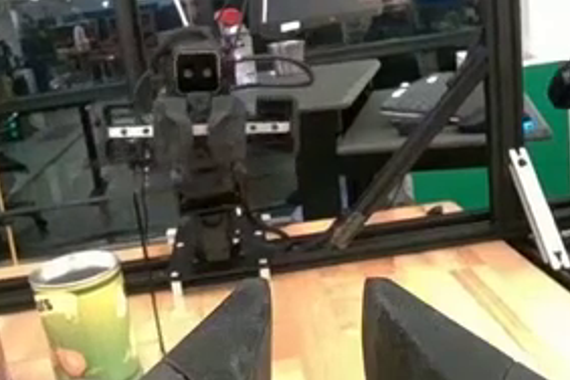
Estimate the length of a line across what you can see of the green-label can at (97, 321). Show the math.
Physical size ≈ 5.7 cm
Edge pixels: (48, 331), (127, 316)
Apparent size = sqrt((127 - 48)^2 + (331 - 316)^2) = 80 px
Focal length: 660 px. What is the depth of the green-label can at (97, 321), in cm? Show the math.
Depth = focal length * physical size / apparent size = 660 * 5.7 / 80 = 47.0 cm
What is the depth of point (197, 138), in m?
0.62
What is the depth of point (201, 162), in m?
0.73
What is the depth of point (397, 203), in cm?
113.4
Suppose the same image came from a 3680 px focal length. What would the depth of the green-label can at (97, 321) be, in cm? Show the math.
Depth = focal length * physical size / apparent size = 3680 * 5.7 / 80 = 262.2 cm
